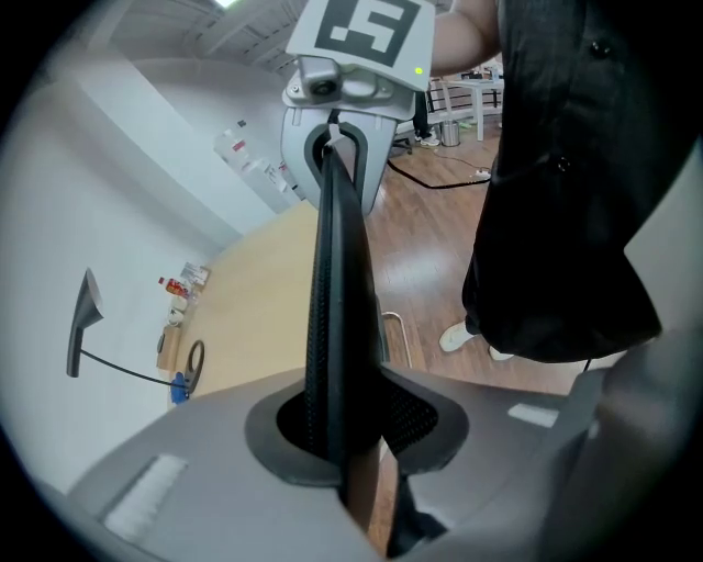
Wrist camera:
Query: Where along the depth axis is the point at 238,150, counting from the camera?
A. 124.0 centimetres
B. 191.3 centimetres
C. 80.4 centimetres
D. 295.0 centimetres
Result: A
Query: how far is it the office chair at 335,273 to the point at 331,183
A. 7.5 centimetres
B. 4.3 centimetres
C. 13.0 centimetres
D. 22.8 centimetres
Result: A
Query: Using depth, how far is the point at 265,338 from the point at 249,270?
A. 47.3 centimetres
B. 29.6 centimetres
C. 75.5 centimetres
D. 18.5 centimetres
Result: B
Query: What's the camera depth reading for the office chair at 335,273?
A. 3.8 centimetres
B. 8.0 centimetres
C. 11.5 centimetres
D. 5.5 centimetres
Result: B
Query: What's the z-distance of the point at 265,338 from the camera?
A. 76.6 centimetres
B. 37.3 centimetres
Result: B
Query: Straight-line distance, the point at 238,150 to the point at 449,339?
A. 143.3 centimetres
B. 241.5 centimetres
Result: B
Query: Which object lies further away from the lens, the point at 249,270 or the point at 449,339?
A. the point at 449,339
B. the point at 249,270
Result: A
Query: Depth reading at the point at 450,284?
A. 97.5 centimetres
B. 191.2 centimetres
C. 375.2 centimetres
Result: A
